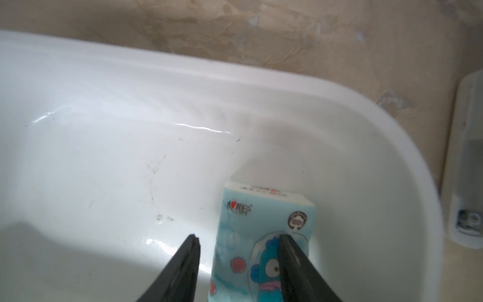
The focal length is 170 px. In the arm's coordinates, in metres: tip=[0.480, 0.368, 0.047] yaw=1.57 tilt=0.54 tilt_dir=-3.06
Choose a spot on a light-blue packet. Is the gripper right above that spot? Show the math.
Light-blue packet: pixel (262, 212)
Where the gripper would land: (239, 246)
Offset right in the picture ≈ 0.012 m
Offset up in the picture ≈ 0.019 m
Picture right, in the arm's axes = (cos(yaw), sin(yaw)) = (cos(1.57), sin(1.57)) = (0.001, 1.000)
Picture up, in the arm's axes = (-sin(yaw), cos(yaw)) = (-1.000, 0.001)
Move = offset right × picture right + offset up × picture up = 0.012 × (0.001, 1.000) + 0.019 × (-1.000, 0.001) = (-0.019, 0.012) m
Goal = tip + move = (0.480, 0.368) + (-0.019, 0.012) = (0.461, 0.380) m
Distance to move = √((-0.019)² + 0.012²) = 0.022 m
Lined up (within 0.02 m)? 0.022 ≥ 0.02, so no
